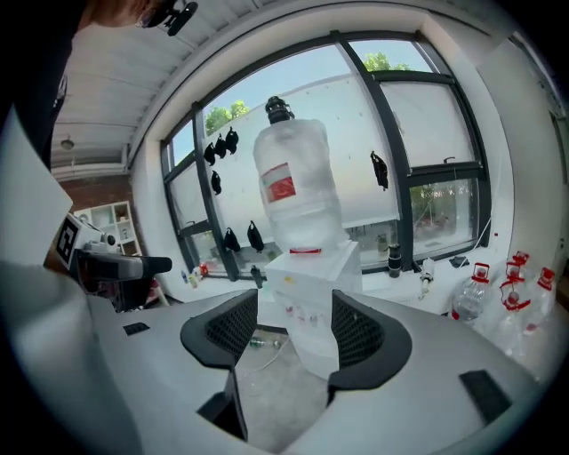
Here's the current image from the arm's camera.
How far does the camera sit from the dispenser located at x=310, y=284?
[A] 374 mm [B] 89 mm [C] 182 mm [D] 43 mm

A

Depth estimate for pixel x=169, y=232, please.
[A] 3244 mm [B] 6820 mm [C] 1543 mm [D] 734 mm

C

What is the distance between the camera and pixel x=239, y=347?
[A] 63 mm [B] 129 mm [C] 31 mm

A

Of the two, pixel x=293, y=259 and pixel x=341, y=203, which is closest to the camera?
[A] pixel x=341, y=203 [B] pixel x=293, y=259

B

